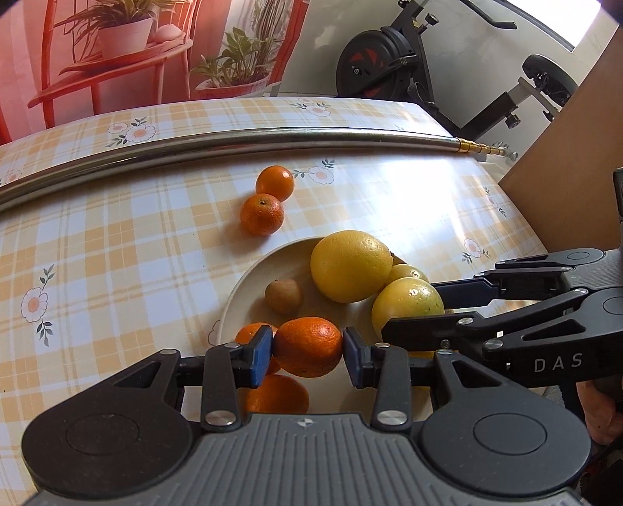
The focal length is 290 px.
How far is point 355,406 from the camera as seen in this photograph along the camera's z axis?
0.637 ft

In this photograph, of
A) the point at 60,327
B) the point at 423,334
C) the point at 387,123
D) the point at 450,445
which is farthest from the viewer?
the point at 387,123

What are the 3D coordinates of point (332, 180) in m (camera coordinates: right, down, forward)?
(0.031, -0.095, 0.324)

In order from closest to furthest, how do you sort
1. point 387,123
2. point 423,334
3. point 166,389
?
1. point 166,389
2. point 423,334
3. point 387,123

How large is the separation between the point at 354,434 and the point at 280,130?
313 mm

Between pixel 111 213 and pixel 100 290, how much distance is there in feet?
0.257

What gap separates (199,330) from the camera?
0.196 m

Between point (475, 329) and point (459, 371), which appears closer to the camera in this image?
point (459, 371)

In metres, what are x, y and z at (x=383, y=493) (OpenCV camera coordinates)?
(0.013, 0.039, 0.037)

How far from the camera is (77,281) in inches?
7.11

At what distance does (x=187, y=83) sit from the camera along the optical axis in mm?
675

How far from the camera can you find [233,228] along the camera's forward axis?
0.251 metres

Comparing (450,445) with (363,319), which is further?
(363,319)

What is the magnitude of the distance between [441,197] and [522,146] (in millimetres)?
836

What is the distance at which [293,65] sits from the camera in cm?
120.4

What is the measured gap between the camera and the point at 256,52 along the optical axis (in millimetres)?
781

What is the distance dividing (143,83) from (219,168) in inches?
21.25

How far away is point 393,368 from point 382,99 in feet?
4.148

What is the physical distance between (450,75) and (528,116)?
47.5 cm

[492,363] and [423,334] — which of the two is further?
[423,334]

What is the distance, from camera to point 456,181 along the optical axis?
41.8cm

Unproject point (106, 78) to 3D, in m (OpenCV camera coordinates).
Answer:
(-0.452, -0.420, 0.442)

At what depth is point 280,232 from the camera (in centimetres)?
26.3
